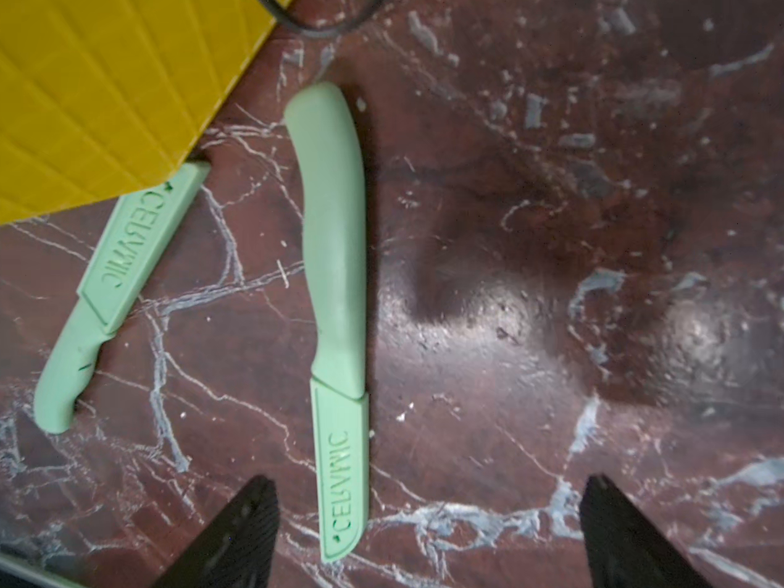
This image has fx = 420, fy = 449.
Operator: Approach-axis distance from fingertips to the stowed green knife at [318, 119], please. (in centimetres)
Robot: 4.5 cm more.
Operator: The stowed green knife at [318, 119]: left or right of the hand?
Robot: I'm going with left.
Operator: In the end effector frame, what up/down move lines me up with the stowed green knife at [318, 119] (centimetres)?
Robot: Looks like 7.0 cm up.
